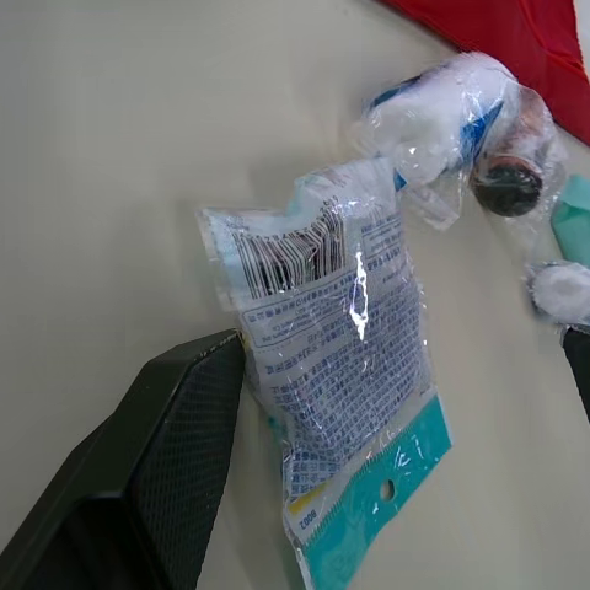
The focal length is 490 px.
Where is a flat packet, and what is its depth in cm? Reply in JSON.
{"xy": [325, 369], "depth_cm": 10.3}
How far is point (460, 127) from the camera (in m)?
0.158
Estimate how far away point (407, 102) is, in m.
0.146
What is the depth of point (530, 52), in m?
0.291
